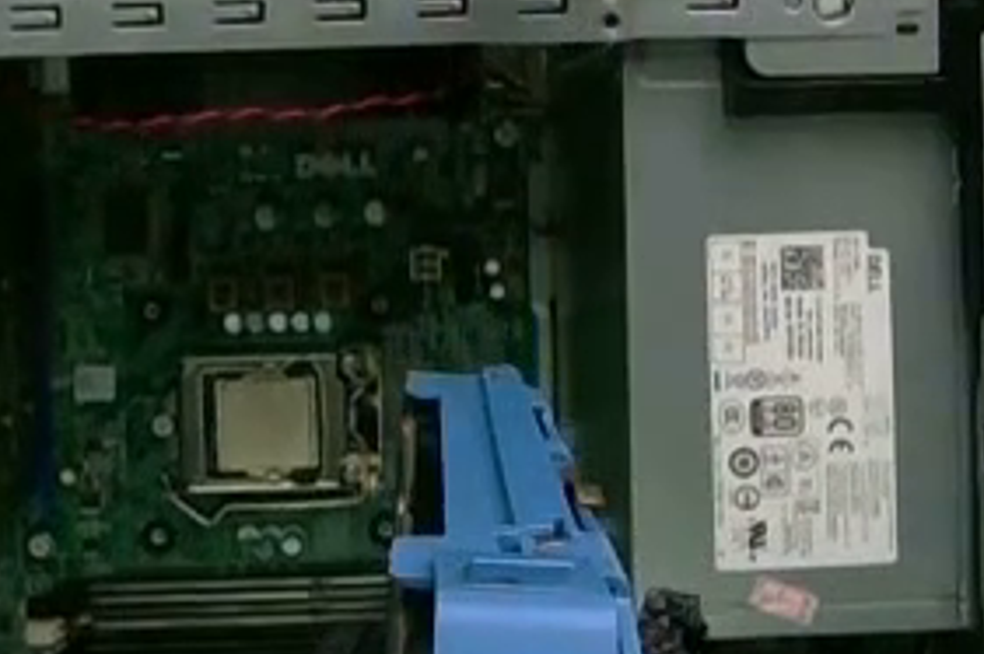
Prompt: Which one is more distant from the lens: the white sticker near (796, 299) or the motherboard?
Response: the motherboard

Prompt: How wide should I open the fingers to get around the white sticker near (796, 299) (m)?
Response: 0.041 m

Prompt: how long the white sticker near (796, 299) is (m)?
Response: 0.077 m

